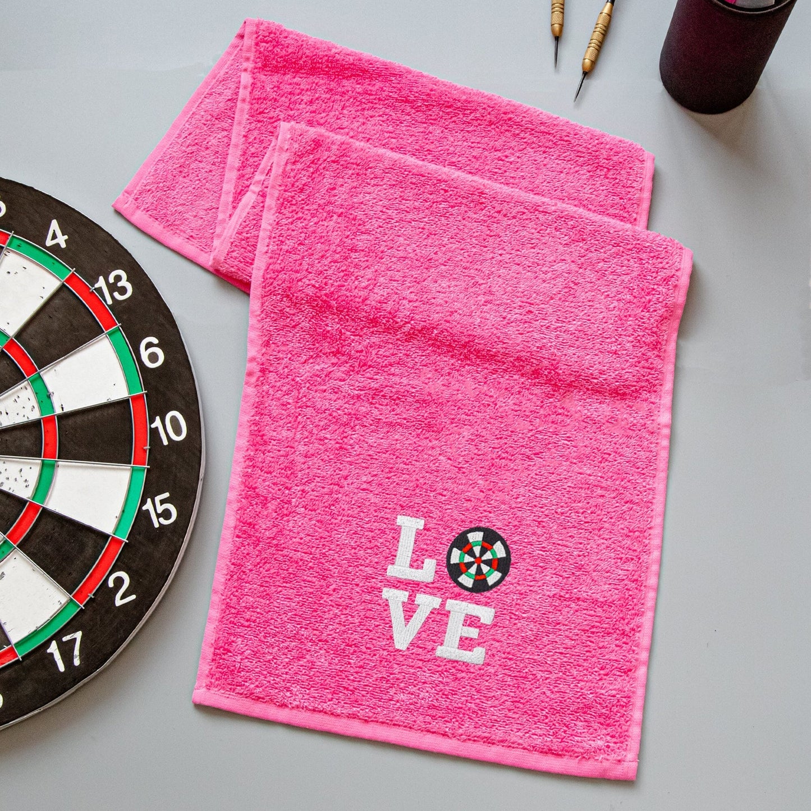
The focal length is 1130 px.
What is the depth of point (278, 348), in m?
0.792
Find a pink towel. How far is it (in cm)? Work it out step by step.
Location: (447, 464)
Edge pixels: (432, 168), (461, 752)
Apparent size = √((461 − 432)² + (752 − 168)²) = 585 px
Real size ≈ 41.0 cm
Depth = focal length × real size ÷ apparent size = 1130 × 41.0 ÷ 585 = 79.2 cm
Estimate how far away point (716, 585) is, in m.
0.798
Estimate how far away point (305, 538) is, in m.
0.784
